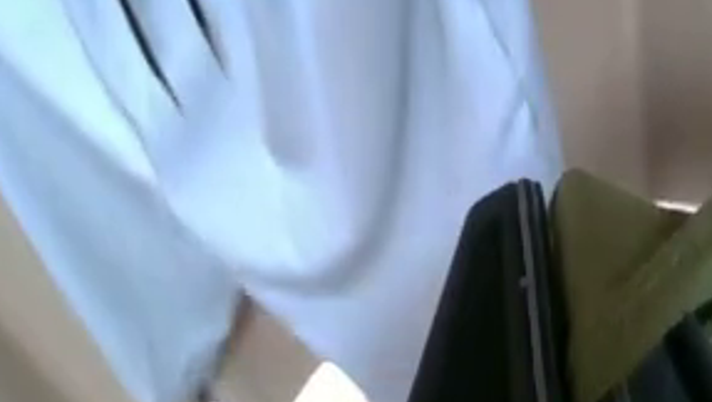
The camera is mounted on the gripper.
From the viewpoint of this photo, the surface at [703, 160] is 115.3 cm away.
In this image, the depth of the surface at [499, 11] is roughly 40.0 cm.
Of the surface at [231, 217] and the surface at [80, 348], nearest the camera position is the surface at [231, 217].
